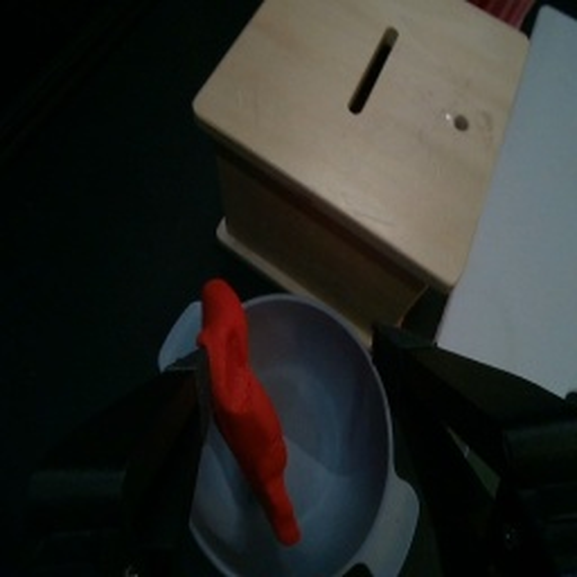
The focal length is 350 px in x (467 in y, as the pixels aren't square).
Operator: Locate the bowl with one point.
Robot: (339, 386)
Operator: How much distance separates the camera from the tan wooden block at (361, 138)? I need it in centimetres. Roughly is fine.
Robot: That's 18 centimetres.
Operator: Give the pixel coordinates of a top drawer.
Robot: I can't spot any top drawer.
